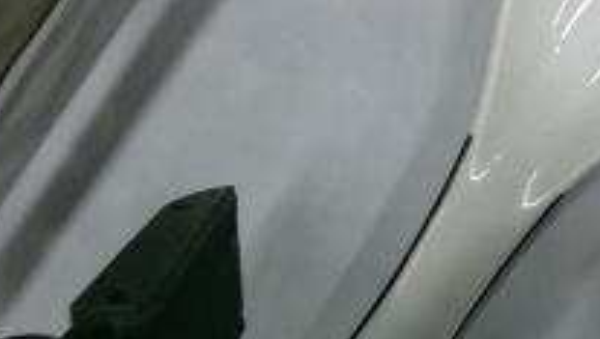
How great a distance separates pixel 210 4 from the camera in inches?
4.82

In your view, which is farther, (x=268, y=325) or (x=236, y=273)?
(x=268, y=325)

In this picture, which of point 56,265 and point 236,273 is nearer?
point 236,273

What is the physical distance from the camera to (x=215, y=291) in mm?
85

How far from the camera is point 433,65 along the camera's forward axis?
115mm

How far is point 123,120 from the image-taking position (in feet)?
0.41

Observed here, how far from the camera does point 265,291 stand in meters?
0.12

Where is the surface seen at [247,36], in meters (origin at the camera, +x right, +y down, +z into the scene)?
(-0.009, -0.025, 0.121)

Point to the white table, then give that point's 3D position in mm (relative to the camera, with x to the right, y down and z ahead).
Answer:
(247,53), at (-9, -22, 121)

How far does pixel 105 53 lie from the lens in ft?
0.41

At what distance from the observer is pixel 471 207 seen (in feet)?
0.36

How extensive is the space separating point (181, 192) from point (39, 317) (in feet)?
0.12

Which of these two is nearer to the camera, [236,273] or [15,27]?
[236,273]

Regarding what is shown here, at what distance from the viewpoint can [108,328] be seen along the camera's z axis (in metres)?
0.07

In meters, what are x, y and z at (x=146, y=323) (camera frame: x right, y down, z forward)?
(-0.015, 0.015, 0.066)

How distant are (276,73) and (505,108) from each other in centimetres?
4.3

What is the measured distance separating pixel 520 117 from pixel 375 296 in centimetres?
4.2
